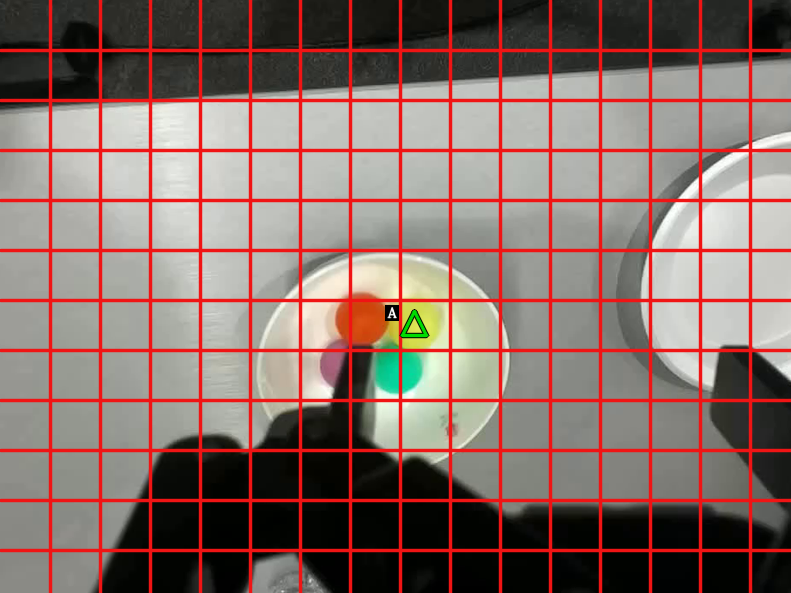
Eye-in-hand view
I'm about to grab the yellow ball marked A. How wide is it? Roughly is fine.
About 4 cm
